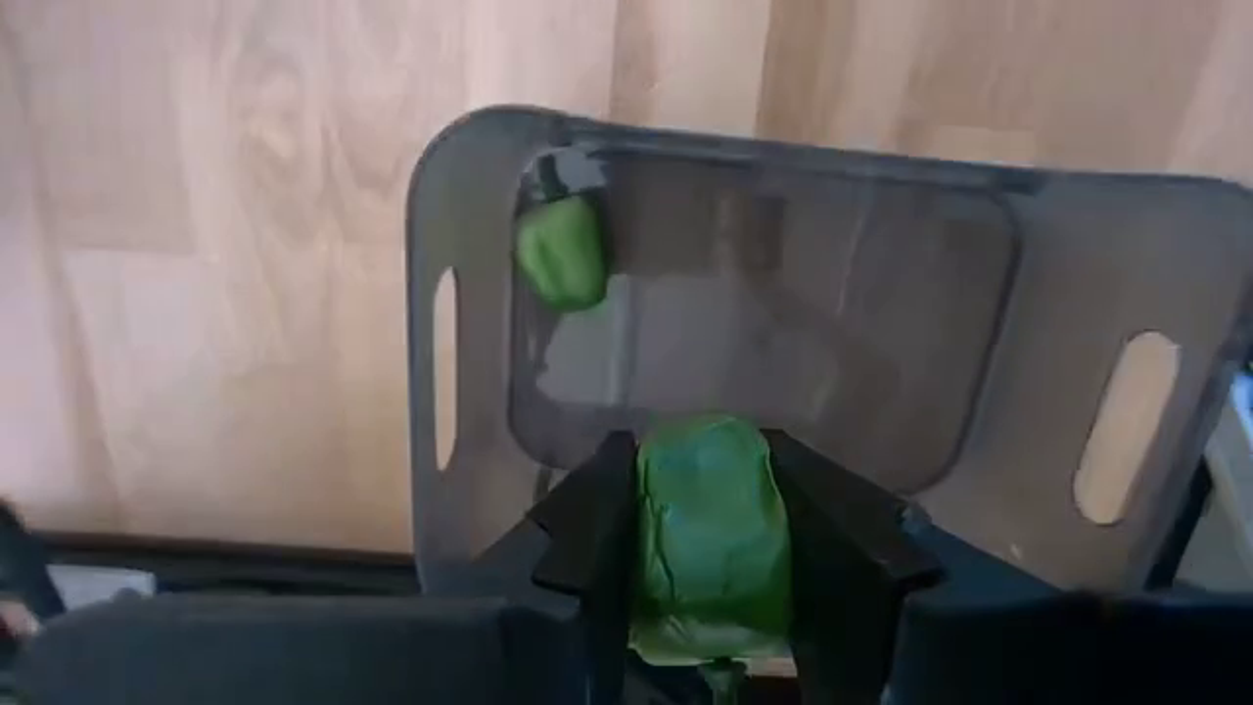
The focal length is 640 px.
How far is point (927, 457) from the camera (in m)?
0.246
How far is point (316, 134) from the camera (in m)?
0.204
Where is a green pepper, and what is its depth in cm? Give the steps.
Position in the image: (558, 232)
Edges: (546, 203), (577, 311)
Apparent size = √((577 − 546)² + (311 − 203)²) = 112 px
True size ≈ 3.4 cm
Distance = focal length × true size / apparent size = 640 × 3.4 / 112 = 19.4 cm
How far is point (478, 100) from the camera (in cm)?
20.2
